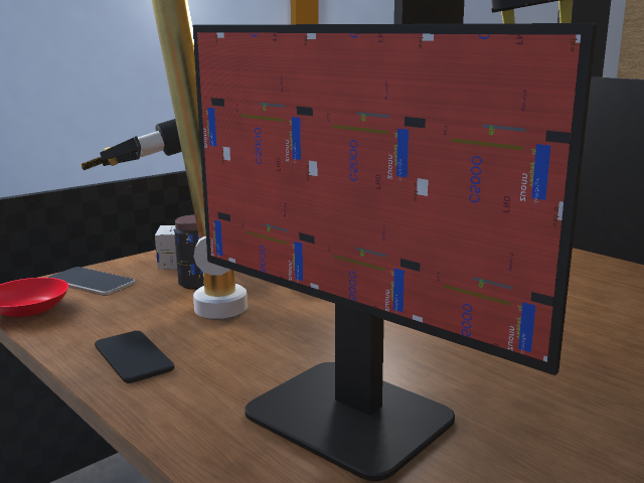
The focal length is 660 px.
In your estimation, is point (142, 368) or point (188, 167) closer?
point (142, 368)

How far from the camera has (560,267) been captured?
1.882ft

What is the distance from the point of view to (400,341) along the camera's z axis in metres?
1.005

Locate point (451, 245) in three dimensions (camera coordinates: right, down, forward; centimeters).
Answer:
(12.8, 0.3, 64.6)

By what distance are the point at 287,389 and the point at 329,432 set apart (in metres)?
0.111

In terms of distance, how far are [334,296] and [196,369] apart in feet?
0.893

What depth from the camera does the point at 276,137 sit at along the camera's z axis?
0.777 meters

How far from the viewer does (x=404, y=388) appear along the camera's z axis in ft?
2.853

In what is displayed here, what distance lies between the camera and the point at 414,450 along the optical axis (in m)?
0.724

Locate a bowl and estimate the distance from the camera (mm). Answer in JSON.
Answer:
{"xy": [25, 296], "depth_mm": 1180}

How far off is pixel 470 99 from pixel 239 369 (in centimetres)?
51.9

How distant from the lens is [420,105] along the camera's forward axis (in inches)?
24.95

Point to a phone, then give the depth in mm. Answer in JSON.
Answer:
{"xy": [134, 356], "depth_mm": 955}

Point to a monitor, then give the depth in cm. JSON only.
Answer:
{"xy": [395, 202], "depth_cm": 68.0}

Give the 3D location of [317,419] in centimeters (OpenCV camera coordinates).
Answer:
(-0.5, 21.2, 78.8)

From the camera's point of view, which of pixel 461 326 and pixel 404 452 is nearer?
pixel 461 326

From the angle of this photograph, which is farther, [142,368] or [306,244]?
[142,368]

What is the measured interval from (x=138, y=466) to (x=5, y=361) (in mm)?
941

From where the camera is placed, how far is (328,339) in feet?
3.333

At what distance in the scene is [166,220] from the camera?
1745 millimetres
